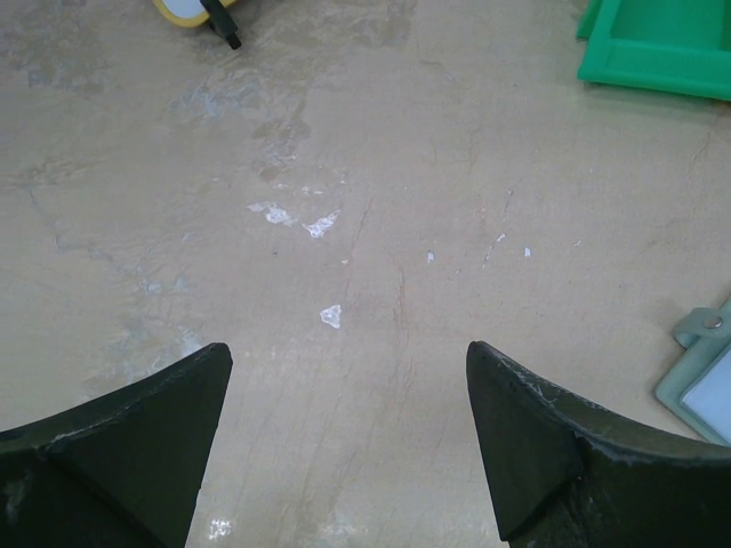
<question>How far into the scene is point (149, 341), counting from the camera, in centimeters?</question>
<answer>34.0 centimeters</answer>
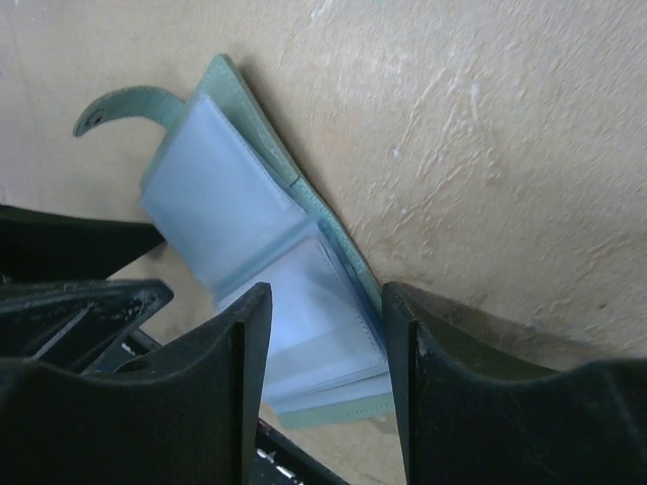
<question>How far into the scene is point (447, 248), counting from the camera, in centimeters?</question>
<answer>13.2 centimeters</answer>
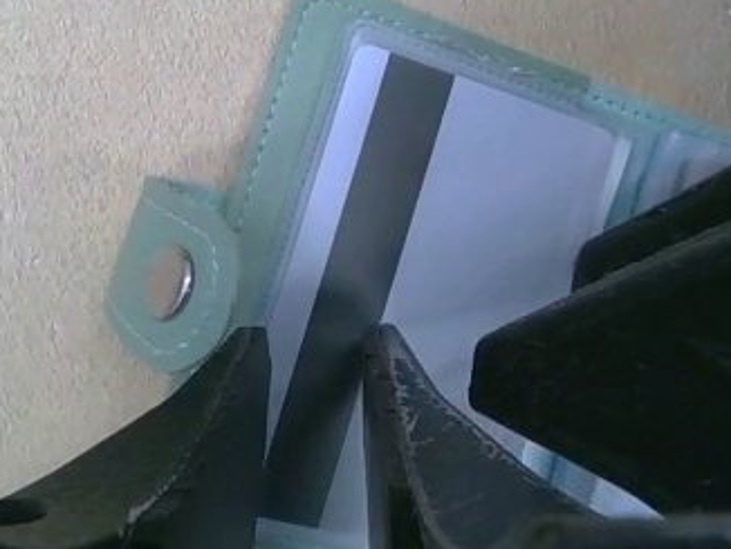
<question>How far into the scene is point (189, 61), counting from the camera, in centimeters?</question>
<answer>14.8 centimeters</answer>
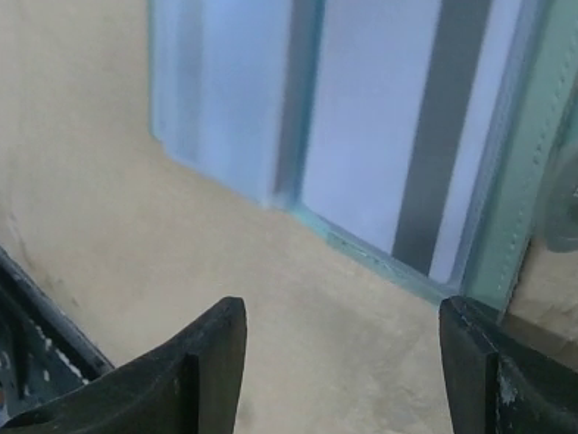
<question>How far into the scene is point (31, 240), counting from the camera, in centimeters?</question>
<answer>38.7 centimeters</answer>
